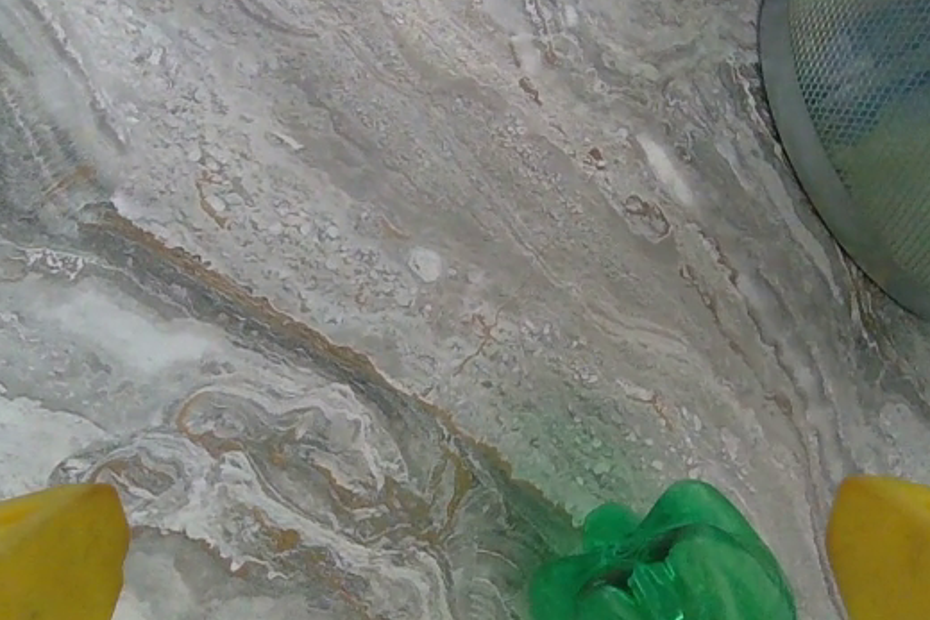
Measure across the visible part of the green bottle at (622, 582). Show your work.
True size ≈ 6.2 cm
Opposite edges: (533, 582), (786, 582)
Size in pixels = 786 - 533 = 253 px
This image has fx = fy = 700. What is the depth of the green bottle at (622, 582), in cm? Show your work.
Depth = focal length · true size / size in pixels = 700 · 6.2 / 253 = 17.2 cm
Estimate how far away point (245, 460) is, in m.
0.169
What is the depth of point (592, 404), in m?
0.221
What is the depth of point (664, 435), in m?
0.231
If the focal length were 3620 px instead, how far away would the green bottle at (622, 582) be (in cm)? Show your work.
Depth = focal length · true size / size in pixels = 3620 · 6.2 / 253 = 88.7 cm
